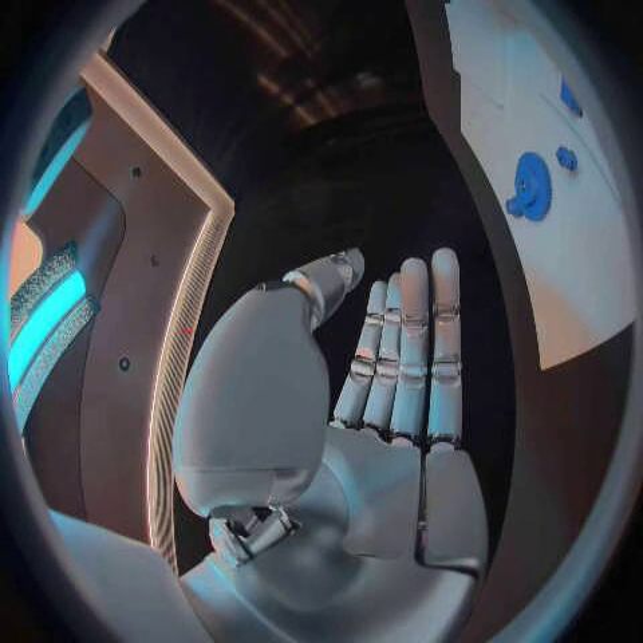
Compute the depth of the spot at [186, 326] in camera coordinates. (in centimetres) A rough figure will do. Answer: 121 centimetres
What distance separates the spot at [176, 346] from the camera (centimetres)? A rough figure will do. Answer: 114 centimetres
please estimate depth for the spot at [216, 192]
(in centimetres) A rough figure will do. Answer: 143 centimetres
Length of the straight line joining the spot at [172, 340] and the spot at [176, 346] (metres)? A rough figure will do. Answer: 0.05 metres
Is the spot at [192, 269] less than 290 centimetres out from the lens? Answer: yes
